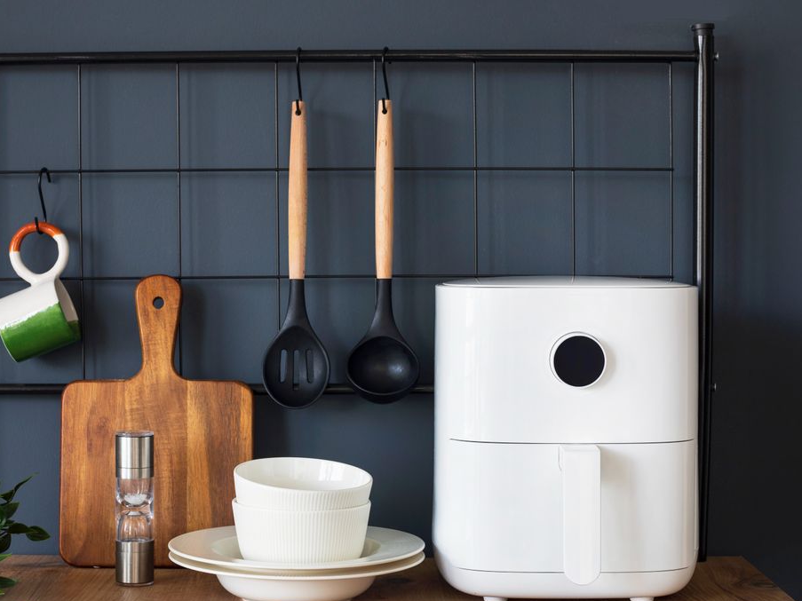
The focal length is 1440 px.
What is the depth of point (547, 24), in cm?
152.1
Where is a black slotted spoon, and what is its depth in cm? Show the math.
Position in the image: (296, 332)
Edge pixels: (296, 407), (297, 100)
Size in the image = sqrt((297 - 296)**2 + (407 - 100)**2) = 307 px
True size ~ 31.9 cm
Depth = focal length * true size / size in the image = 1440 * 31.9 / 307 = 149.6 cm
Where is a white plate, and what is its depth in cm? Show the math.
Position in the image: (297, 582)
Edge pixels: (174, 562), (424, 559)
Size in the image = sqrt((424 - 174)**2 + (562 - 559)**2) = 250 px
True size ~ 22.9 cm
Depth = focal length * true size / size in the image = 1440 * 22.9 / 250 = 131.9 cm
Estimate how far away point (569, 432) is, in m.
1.313
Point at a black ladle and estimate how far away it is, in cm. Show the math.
Position in the image: (383, 339)
Edge pixels: (383, 403), (385, 100)
Size in the image = sqrt((385 - 383)**2 + (403 - 100)**2) = 303 px
True size ~ 31.3 cm
Depth = focal length * true size / size in the image = 1440 * 31.3 / 303 = 148.8 cm
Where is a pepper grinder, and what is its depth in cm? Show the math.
Position in the image: (134, 509)
Edge pixels: (134, 431), (134, 585)
Size in the image = 585 - 431 = 154 px
True size ~ 15.0 cm
Depth = focal length * true size / size in the image = 1440 * 15.0 / 154 = 140.3 cm
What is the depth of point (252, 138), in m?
1.531
